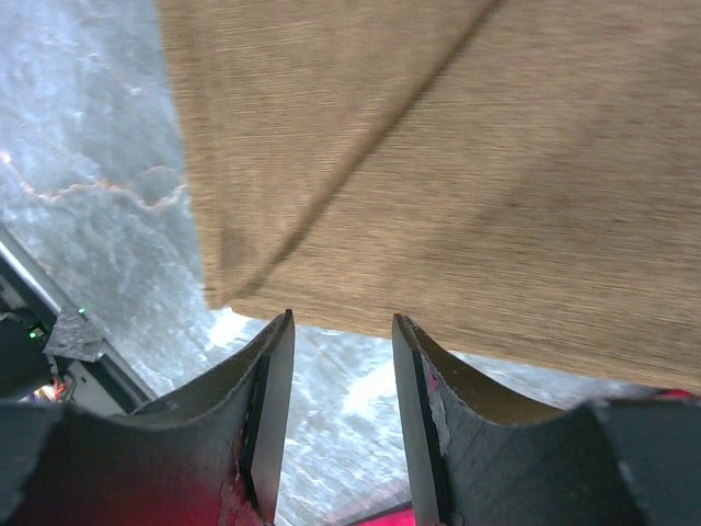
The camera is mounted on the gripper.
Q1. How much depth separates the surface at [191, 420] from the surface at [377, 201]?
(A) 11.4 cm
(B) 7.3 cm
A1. A

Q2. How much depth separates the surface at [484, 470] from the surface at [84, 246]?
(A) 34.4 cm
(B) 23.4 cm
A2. B

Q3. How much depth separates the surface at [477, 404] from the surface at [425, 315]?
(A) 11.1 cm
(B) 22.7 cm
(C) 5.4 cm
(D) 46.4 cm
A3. A

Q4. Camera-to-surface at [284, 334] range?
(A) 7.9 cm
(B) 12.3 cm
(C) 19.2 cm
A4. B

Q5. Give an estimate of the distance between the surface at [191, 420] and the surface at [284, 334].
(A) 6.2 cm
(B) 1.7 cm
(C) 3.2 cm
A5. A

